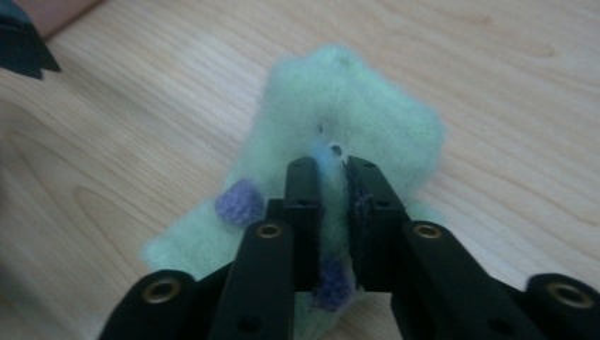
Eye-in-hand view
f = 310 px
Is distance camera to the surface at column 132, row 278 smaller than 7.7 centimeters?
no
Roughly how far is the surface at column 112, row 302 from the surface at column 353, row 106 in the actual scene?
12.2 centimeters
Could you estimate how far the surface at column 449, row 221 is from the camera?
14.2 centimeters
